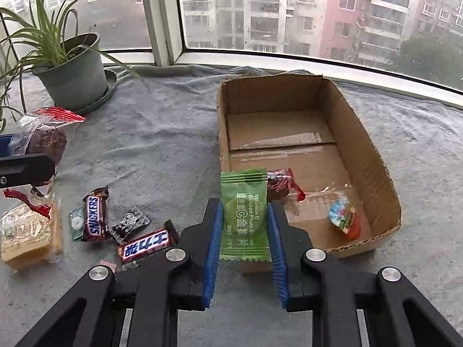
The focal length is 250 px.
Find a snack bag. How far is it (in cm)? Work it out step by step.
Pixel: (243, 188)
Edges: (245, 170), (245, 260)
Size in the image = 260 − 170 = 90 px
Actual size ≈ 4.5 cm
Distance = focal length × actual size / size in the image = 250 × 4.5 / 90 = 12.5 cm
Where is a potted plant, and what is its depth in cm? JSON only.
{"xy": [68, 66], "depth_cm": 33.6}
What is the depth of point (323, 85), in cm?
36.8
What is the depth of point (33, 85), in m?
0.511
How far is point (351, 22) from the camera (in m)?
0.406
